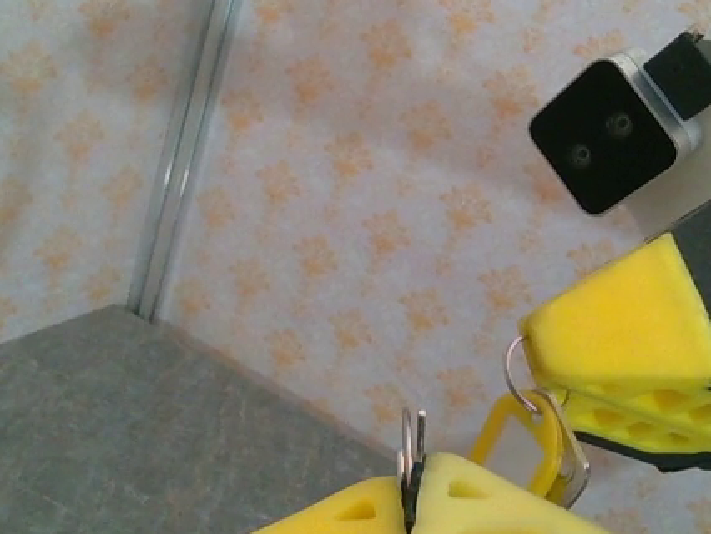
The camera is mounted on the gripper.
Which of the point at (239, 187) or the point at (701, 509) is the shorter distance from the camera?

Comparing the point at (239, 187) and the point at (701, 509), the smaller distance from the camera belongs to the point at (701, 509).

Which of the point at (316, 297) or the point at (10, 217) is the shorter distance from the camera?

Comparing the point at (316, 297) and the point at (10, 217), the smaller distance from the camera belongs to the point at (10, 217).

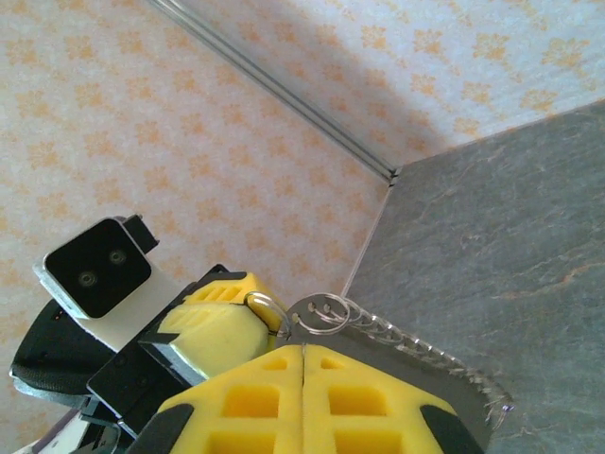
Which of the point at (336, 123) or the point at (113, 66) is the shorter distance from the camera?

Comparing the point at (336, 123) and the point at (113, 66), the smaller distance from the camera belongs to the point at (113, 66).

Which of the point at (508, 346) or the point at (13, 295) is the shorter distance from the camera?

Comparing the point at (508, 346) and the point at (13, 295), the smaller distance from the camera belongs to the point at (508, 346).

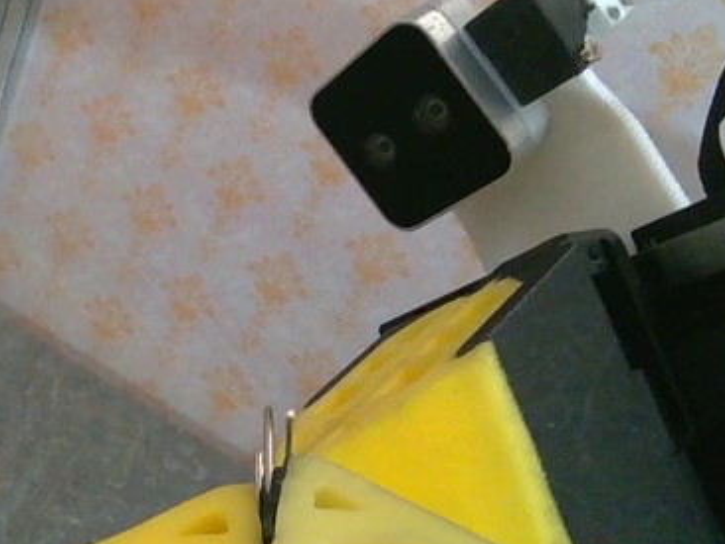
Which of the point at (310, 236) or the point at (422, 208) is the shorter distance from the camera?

Comparing the point at (310, 236) and the point at (422, 208), the smaller distance from the camera belongs to the point at (422, 208).

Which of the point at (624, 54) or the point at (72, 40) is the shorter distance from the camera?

Comparing the point at (624, 54) and the point at (72, 40), the smaller distance from the camera belongs to the point at (624, 54).

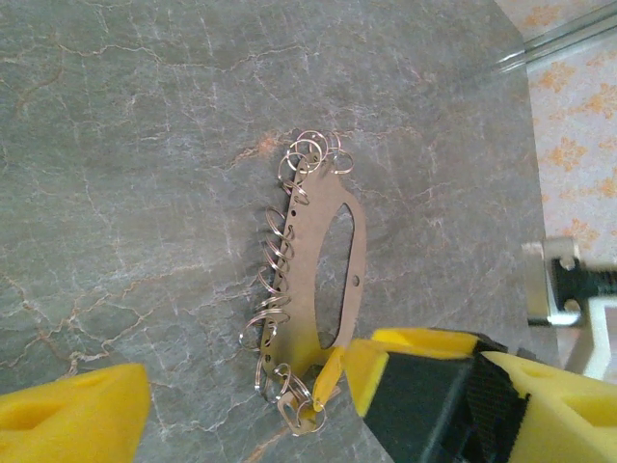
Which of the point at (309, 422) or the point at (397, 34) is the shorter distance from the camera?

Comparing the point at (309, 422) and the point at (397, 34), the smaller distance from the camera belongs to the point at (309, 422).

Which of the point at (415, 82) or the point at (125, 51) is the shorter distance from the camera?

Comparing the point at (415, 82) and the point at (125, 51), the smaller distance from the camera belongs to the point at (125, 51).

